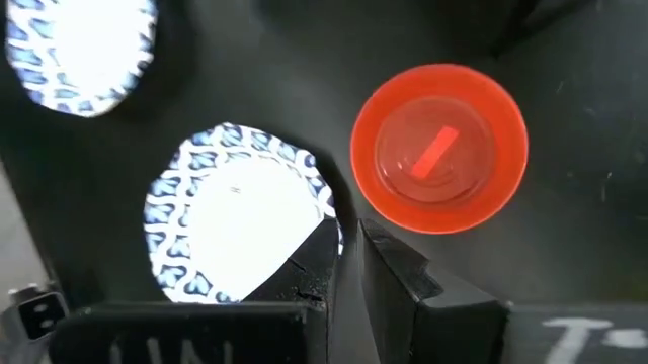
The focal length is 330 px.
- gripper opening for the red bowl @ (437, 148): 11.9 centimetres
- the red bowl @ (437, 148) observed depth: 26.5 centimetres
